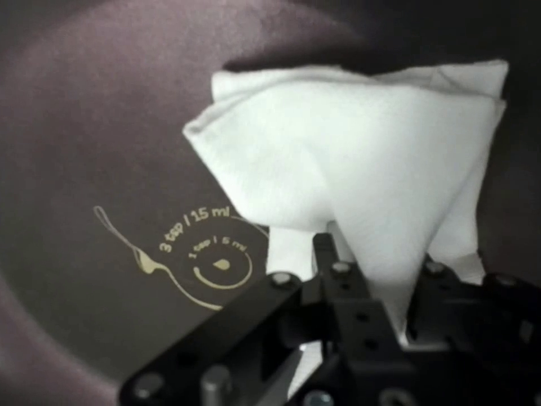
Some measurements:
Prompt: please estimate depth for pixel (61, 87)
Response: 17.4 cm

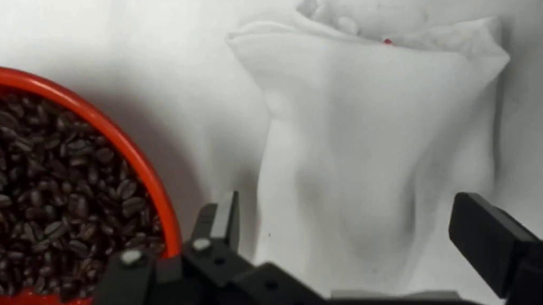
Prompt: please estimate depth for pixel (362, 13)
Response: 19.3 cm

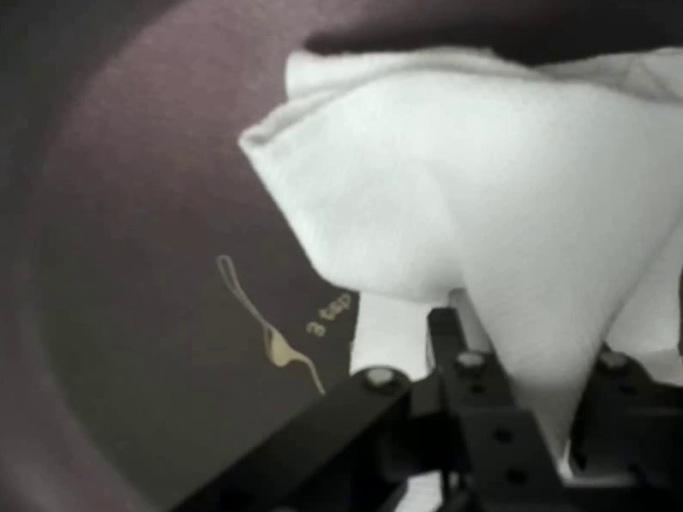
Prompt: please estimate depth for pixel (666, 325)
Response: 16.6 cm

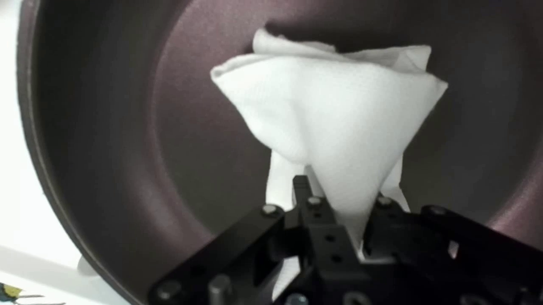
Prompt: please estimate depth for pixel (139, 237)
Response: 22.1 cm

